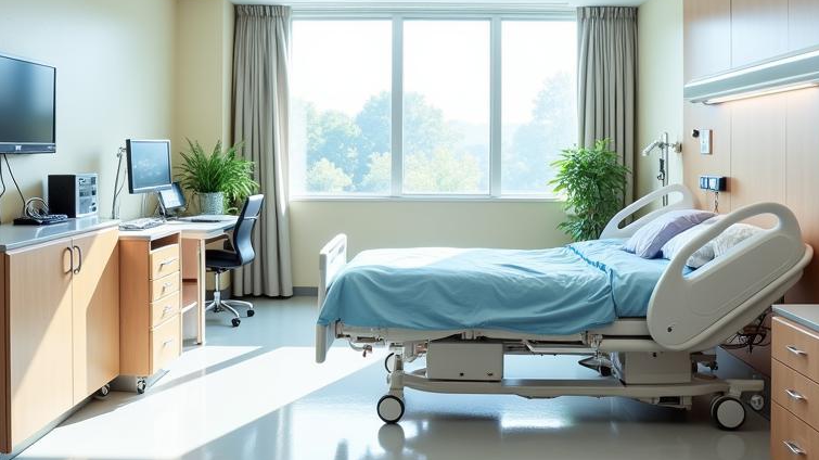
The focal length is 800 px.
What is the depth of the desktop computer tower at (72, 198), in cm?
456.6
